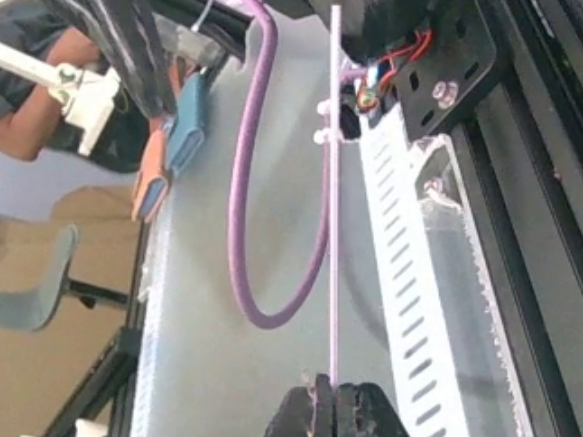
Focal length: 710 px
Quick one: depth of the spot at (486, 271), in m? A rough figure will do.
0.30 m

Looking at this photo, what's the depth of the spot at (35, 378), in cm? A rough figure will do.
277 cm

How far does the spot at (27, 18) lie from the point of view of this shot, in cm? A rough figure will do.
143 cm

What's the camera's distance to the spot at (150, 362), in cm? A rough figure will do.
68 cm

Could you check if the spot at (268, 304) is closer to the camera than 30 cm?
No

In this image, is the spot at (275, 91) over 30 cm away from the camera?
Yes

